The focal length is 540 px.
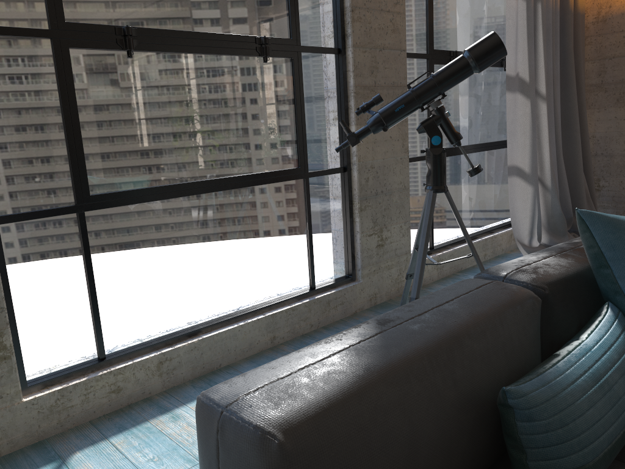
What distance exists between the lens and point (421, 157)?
3.44 m

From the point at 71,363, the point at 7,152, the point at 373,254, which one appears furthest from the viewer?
the point at 373,254

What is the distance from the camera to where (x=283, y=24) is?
260 cm

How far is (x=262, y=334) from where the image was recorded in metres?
2.63

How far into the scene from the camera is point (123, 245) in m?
2.18

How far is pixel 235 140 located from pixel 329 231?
2.55 feet

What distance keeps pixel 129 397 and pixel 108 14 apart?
1.50 m

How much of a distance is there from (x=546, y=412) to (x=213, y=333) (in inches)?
68.6

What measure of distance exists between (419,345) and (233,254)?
170 centimetres

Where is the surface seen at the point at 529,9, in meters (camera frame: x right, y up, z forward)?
(1.48, 1.54, 3.70)

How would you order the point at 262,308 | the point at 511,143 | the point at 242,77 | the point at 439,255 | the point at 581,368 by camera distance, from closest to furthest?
the point at 581,368 < the point at 242,77 < the point at 262,308 < the point at 439,255 < the point at 511,143

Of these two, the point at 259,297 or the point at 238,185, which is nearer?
the point at 238,185

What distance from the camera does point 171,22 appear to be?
7.26 feet

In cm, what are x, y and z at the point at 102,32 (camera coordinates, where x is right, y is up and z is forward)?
(-79, 76, 202)

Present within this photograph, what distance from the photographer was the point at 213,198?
244 cm

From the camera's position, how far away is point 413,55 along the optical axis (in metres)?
3.27

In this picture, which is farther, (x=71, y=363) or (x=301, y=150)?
(x=301, y=150)

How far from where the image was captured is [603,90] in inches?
180

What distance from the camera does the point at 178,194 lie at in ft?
7.58

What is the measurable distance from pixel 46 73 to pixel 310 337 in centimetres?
167

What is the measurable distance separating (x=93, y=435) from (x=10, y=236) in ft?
2.55

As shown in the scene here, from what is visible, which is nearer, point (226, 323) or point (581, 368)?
point (581, 368)

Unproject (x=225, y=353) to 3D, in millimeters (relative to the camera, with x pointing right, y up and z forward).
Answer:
(-400, -546, 2492)
